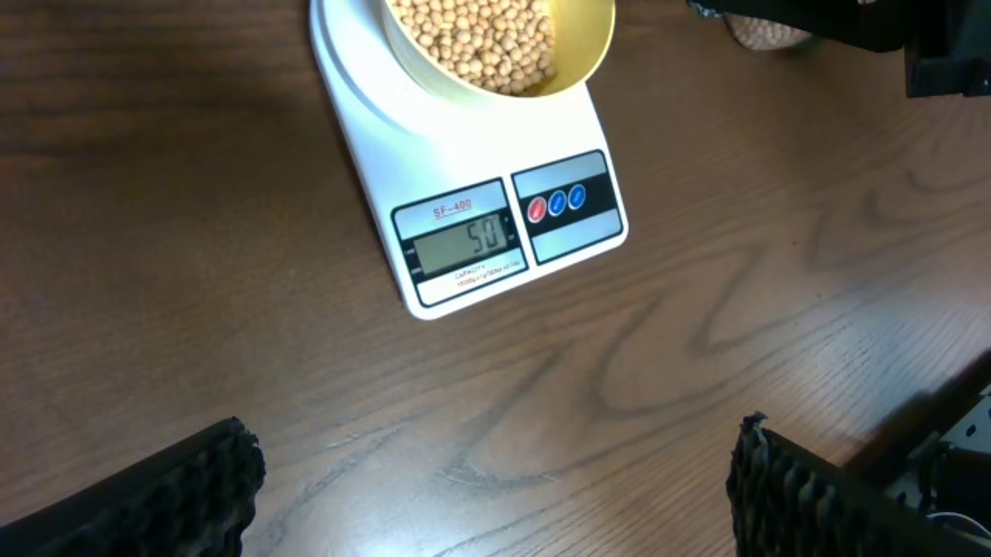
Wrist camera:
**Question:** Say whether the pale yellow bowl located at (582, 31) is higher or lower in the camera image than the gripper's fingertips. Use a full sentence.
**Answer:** The pale yellow bowl located at (582, 31) is higher in the camera image.

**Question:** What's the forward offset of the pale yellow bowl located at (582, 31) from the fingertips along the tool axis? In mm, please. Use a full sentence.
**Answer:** Along where the gripper points, the separation between its tips and the pale yellow bowl located at (582, 31) is 222 mm.

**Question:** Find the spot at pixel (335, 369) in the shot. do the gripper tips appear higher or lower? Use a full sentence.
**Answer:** In the shot, the gripper tips appear lower than the spot at pixel (335, 369).

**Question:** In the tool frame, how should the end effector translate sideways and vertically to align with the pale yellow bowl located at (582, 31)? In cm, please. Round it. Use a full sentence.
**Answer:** The sideways and vertical offset from the gripper's axis to the pale yellow bowl located at (582, 31) is 4 cm to the right and 7 cm up.

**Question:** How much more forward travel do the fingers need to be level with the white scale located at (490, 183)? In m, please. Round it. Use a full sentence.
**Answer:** Counting only the direction the gripper points, the white scale located at (490, 183) is ahead of the jaw tips by 0.21 m.

